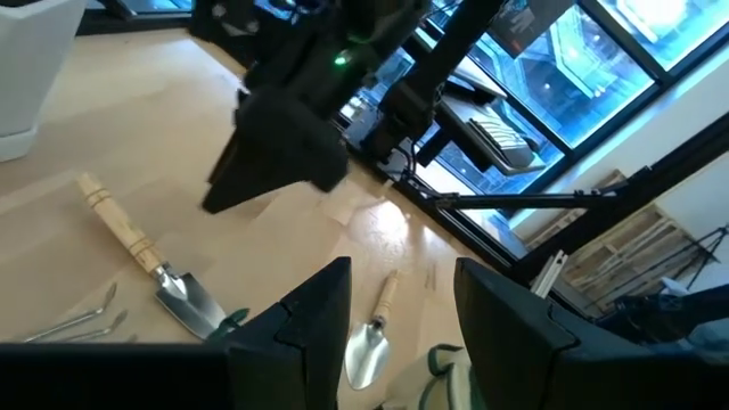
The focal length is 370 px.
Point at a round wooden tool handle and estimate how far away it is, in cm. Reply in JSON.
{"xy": [132, 238], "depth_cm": 28.2}
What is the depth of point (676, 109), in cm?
277.3
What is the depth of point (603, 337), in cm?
6.2
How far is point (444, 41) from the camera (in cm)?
51.6
